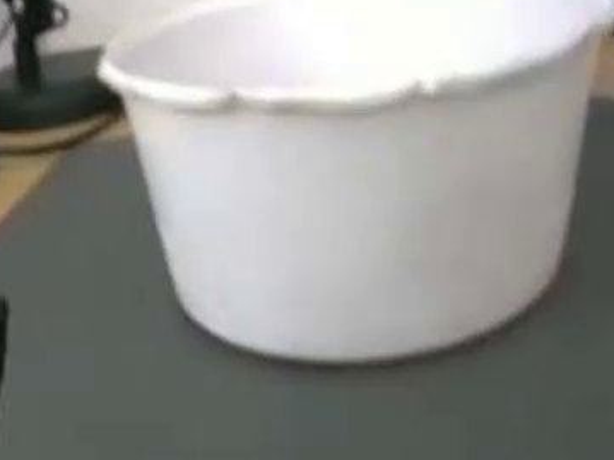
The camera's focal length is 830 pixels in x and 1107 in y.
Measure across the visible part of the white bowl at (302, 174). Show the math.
Real size ~ 17.6 cm
Edge pixels: (152, 205), (583, 119)
Size in pixels = sqrt((583 - 152)**2 + (205 - 119)**2) = 439 px
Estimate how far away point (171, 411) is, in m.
0.33
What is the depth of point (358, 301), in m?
0.32
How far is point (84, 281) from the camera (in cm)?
43.8
